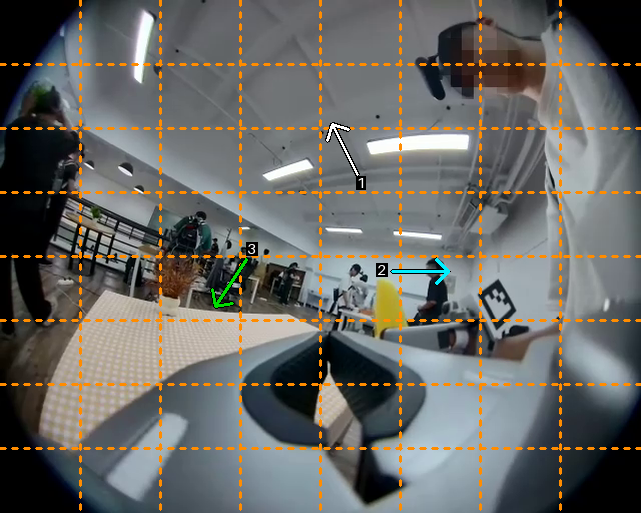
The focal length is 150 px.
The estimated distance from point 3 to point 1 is 3.97 m.
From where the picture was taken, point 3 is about 2.53 m away.
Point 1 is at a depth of 2.11 m.
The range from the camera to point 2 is 3.84 m.
